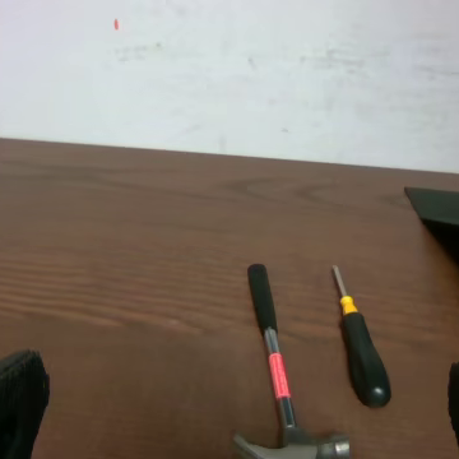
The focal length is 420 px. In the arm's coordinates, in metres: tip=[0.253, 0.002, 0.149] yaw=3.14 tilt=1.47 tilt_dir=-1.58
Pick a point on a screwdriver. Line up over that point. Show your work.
Screwdriver: at (367, 371)
Where the gripper would land: below the picture
Offset right in the picture ≈ 0.090 m
Offset up in the picture ≈ 0.124 m
Picture right, in the arm's axes = (cos(yaw), sin(yaw)) = (cos(3.14), sin(3.14)) = (-1.000, 0.002)
Picture up, in the arm's axes = (-sin(yaw), cos(yaw)) = (-0.002, -1.000)
Move = offset right · picture right + offset up · picture up = 0.090 · (-1.000, 0.002) + 0.124 · (-0.002, -1.000) = (-0.090, -0.124) m
Goal = tip + move = (0.253, 0.002) + (-0.090, -0.124) = (0.163, -0.122) m
Distance to move = √((-0.090)² + (-0.124)²) = 0.153 m
Lined up to begin with (within 0.02 m)? 0.153 ≥ 0.02, so no
